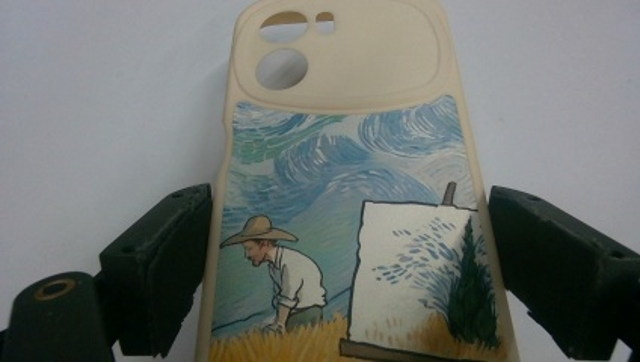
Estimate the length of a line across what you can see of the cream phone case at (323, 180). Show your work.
True span ≈ 6.8 cm
Edge pixels: (219, 180), (480, 180)
Span in the image = 480 - 219 = 261 px
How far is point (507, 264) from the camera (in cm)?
8.1
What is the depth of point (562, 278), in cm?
6.6
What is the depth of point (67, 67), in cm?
15.8
